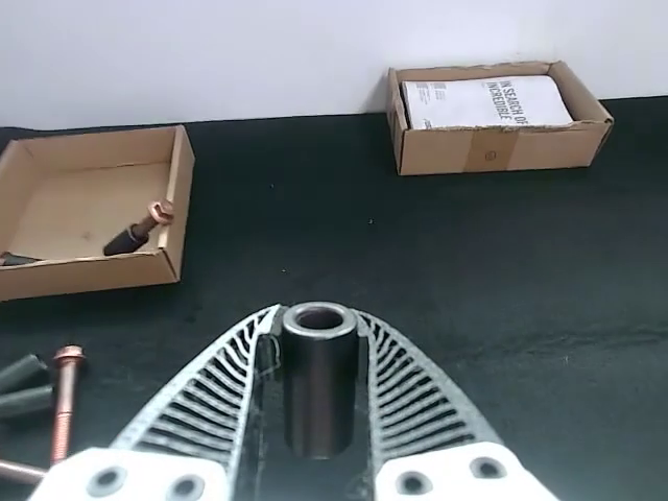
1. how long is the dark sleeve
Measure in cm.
4.2 cm
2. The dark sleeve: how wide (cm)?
1.9 cm
